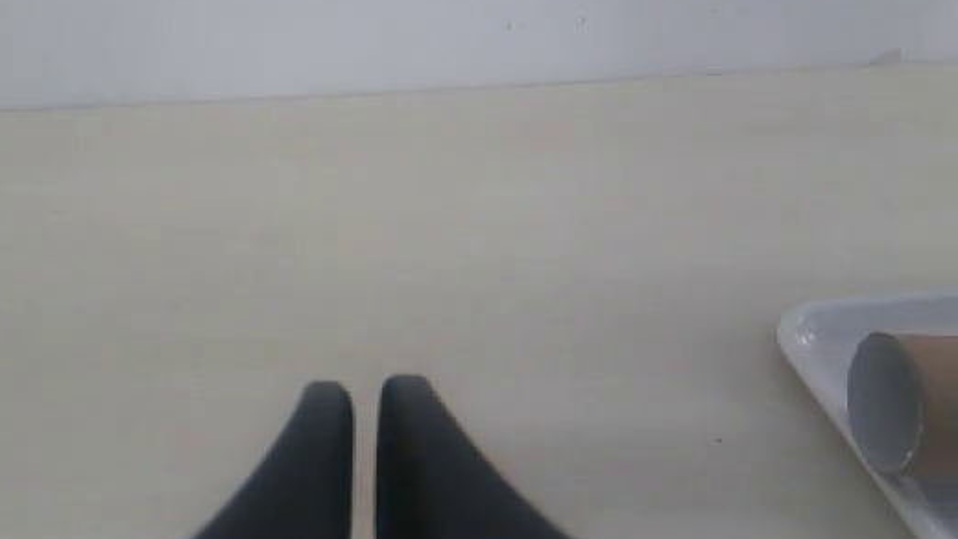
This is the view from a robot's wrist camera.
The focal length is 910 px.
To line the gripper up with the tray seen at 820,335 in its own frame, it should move 202 millimetres to the right and 110 millimetres down.
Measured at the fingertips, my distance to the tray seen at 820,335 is 354 millimetres.
